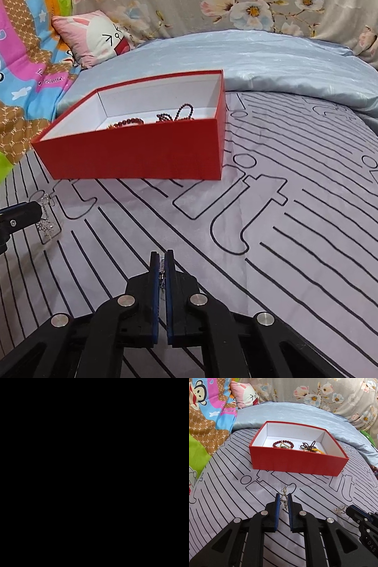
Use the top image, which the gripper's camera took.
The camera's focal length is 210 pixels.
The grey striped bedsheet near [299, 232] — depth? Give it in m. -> 0.155
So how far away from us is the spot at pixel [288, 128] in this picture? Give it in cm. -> 26.4
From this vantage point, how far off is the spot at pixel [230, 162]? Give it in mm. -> 226
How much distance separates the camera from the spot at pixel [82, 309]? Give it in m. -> 0.130
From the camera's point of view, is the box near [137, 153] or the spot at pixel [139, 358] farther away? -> box near [137, 153]
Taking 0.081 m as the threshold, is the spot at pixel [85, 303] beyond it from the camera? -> Yes
